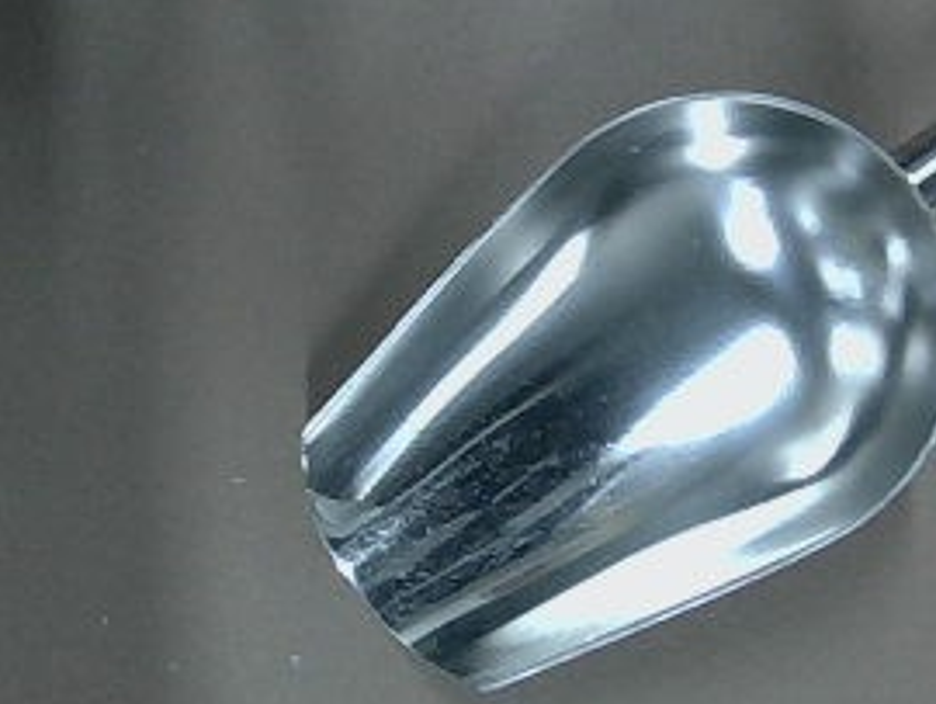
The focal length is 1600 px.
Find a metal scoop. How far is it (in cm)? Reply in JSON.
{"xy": [684, 365], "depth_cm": 35.3}
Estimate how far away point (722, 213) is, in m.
0.35
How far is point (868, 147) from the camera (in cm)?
32.0
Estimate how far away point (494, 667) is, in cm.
36.4
